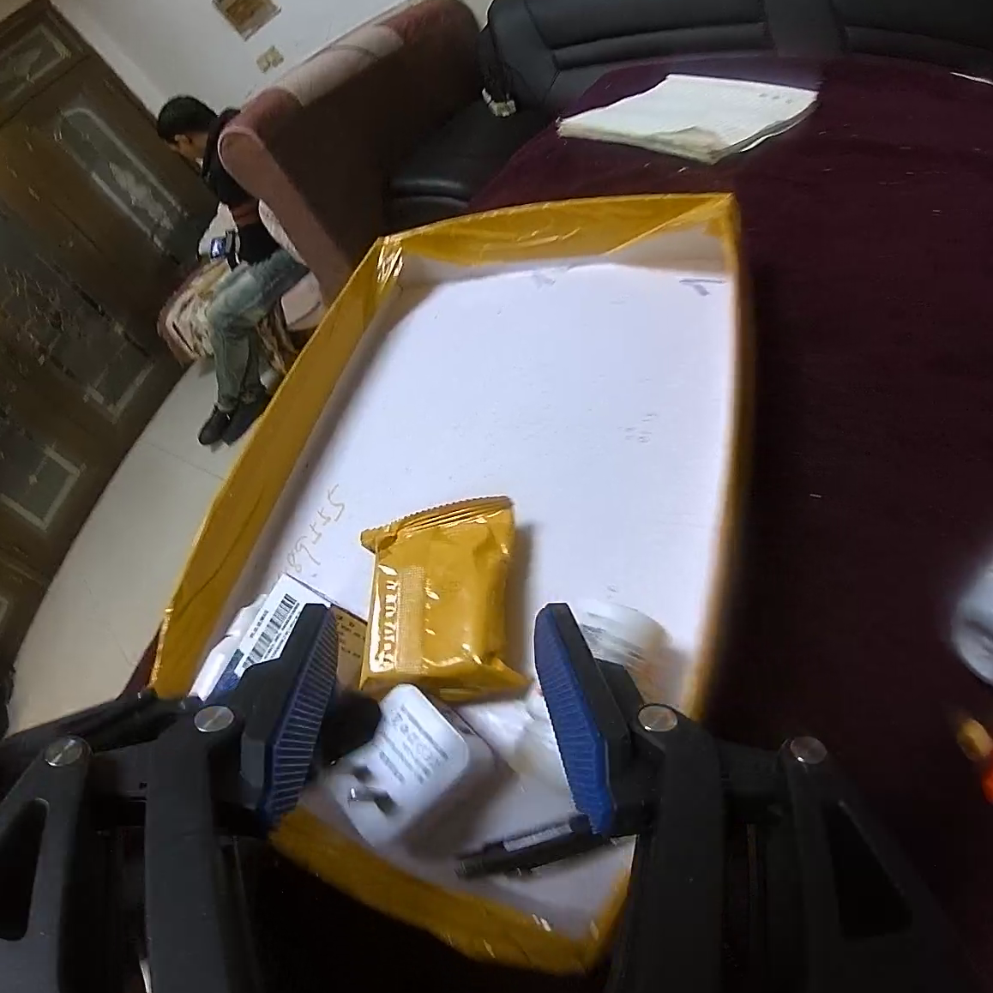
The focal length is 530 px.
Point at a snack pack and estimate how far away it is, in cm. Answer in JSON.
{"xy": [443, 598], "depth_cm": 18.2}
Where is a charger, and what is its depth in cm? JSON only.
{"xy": [418, 754], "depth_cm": 15.3}
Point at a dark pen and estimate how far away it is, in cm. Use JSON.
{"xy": [529, 845], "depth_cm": 13.7}
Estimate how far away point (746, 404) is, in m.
0.16
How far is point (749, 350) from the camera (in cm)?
18.1
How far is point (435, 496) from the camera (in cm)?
23.9
